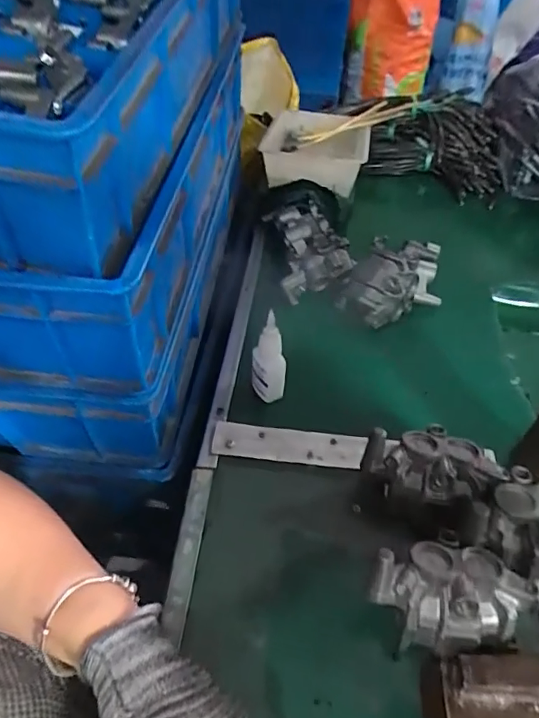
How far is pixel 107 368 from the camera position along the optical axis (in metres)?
0.392

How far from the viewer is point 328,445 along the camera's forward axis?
45.6cm

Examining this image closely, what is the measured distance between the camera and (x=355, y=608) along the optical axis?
36.7 cm

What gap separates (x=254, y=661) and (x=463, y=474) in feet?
0.685

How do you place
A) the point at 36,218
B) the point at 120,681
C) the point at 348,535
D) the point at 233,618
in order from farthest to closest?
the point at 348,535
the point at 233,618
the point at 36,218
the point at 120,681

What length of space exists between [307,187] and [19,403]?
1.550 feet

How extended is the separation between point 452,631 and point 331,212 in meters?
0.536

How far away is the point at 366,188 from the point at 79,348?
692 millimetres

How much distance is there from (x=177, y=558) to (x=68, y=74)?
38.1 cm

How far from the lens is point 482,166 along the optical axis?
0.850 meters

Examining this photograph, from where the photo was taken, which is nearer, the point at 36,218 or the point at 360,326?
the point at 36,218

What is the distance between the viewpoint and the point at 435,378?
1.853 ft

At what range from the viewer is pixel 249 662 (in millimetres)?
341

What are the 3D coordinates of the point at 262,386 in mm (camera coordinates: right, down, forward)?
(-7, 27, 472)

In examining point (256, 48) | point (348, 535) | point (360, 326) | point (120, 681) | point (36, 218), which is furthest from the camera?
point (256, 48)

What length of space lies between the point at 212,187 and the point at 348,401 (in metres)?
0.311

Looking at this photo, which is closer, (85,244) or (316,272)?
(85,244)

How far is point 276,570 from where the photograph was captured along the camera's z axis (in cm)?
38.5

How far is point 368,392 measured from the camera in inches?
22.65

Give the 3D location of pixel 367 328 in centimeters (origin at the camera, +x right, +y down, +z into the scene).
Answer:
(11.5, -3.6, 57.1)

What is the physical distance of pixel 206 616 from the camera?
35.5 cm

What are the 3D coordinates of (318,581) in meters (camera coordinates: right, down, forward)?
(0.038, 0.174, 0.381)

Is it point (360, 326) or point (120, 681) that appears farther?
point (360, 326)
